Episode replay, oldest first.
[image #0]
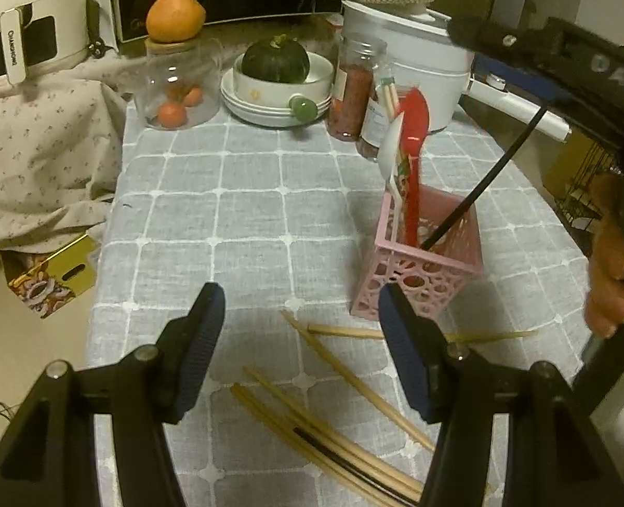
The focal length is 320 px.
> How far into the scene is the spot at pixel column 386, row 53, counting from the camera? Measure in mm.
350
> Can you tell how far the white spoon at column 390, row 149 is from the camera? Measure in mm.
198
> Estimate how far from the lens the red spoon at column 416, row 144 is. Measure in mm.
214
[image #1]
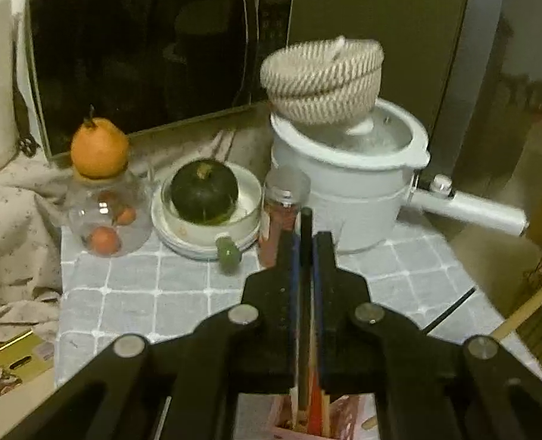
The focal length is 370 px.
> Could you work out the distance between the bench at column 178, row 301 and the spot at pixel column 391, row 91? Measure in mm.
560
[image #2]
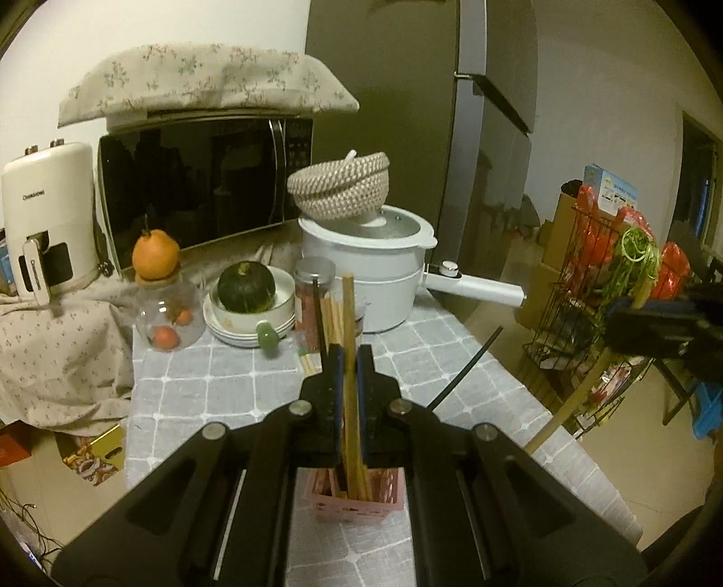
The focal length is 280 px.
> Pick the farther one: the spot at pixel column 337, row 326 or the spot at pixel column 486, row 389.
spot at pixel column 486, row 389
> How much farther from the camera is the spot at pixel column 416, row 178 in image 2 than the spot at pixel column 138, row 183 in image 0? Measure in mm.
289
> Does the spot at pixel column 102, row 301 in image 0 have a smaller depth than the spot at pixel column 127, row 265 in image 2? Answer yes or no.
yes
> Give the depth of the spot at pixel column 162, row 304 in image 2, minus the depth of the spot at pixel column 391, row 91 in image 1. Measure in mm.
-316
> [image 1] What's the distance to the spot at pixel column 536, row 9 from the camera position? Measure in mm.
557
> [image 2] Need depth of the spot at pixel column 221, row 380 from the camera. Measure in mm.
356
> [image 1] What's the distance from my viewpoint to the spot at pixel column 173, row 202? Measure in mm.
506
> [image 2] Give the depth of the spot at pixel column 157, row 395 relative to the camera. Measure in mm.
303
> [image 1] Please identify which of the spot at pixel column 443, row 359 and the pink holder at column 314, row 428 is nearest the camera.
spot at pixel column 443, row 359
